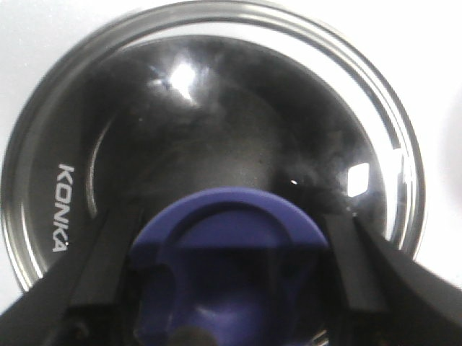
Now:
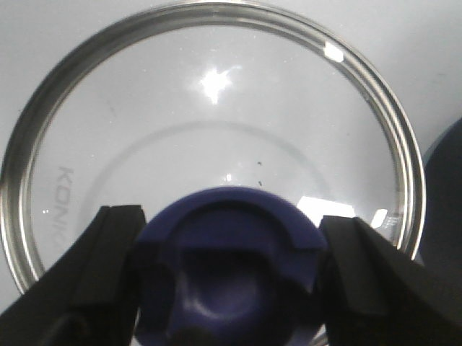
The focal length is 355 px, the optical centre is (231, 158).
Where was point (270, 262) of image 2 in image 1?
moved
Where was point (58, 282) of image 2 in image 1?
on the gripper
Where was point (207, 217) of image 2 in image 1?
moved
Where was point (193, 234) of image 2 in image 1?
moved
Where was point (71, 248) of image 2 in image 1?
on the gripper
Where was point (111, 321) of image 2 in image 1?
on the gripper
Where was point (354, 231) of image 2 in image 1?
on the gripper
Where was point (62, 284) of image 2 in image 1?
on the gripper
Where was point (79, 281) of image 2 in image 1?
on the gripper
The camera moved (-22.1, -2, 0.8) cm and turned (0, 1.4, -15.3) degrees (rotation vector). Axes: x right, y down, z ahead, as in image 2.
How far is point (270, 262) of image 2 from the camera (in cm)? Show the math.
Same point in image 1: it moved, so can't triangulate
Depth by eye ~ 9.4 cm
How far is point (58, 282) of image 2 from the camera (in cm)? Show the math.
Same point in image 1: it moves with the camera, so can't triangulate
Depth by eye ~ 7.9 cm
